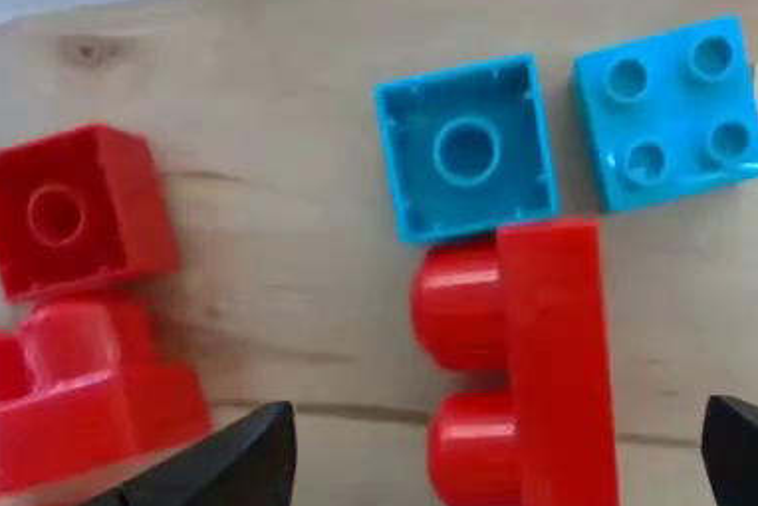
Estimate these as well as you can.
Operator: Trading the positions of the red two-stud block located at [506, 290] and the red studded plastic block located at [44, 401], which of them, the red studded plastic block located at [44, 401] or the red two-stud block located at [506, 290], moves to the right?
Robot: the red studded plastic block
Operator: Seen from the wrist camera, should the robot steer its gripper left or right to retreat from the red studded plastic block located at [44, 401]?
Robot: right
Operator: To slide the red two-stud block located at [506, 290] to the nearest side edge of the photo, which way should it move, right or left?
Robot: right
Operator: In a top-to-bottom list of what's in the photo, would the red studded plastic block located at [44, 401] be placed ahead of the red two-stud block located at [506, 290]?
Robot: no
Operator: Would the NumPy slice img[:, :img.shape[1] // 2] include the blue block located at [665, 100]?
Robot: no
